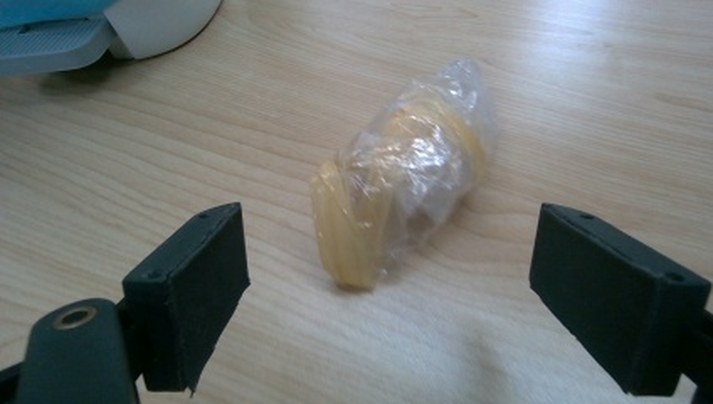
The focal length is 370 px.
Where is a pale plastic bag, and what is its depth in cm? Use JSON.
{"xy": [394, 180], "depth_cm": 12.7}
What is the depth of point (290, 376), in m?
0.122
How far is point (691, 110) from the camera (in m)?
0.183
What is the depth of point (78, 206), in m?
0.171
